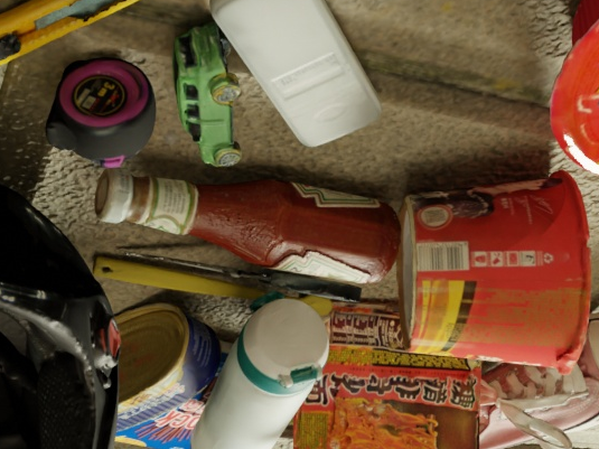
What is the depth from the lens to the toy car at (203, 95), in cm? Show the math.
Edge pixels: (196, 25), (220, 167)
Real size across the view: about 8.2 cm
Apparent size = sqrt((220 - 196)^2 + (167 - 25)^2) = 144 px
Focal length: about 1030 px
Depth = focal length * real size / apparent size = 1030 * 8.2 / 144 = 58.7 cm
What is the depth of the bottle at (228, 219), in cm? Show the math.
Edge pixels: (95, 190), (398, 251)
Real size across the view: about 20.2 cm
Apparent size = sqrt((398 - 95)^2 + (251 - 190)^2) = 309 px
Depth = focal length * real size / apparent size = 1030 * 20.2 / 309 = 67.3 cm
